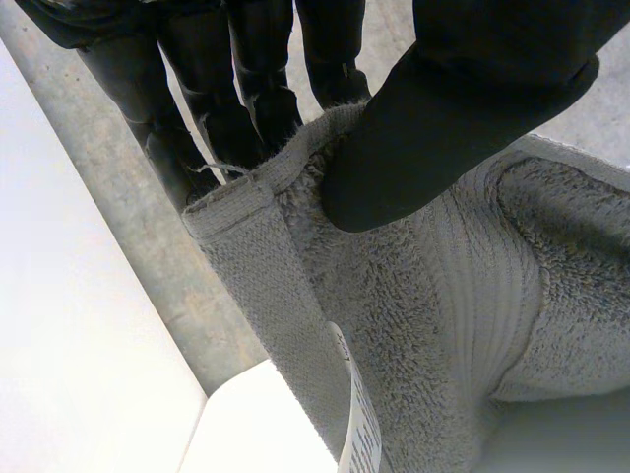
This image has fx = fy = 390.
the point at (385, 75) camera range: 64.2 centimeters
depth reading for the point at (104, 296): 49.9 centimeters
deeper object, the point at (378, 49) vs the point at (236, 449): the point at (378, 49)
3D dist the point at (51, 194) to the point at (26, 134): 9.1 centimeters
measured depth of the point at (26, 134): 50.3 centimeters
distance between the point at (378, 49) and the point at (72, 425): 64.9 centimeters
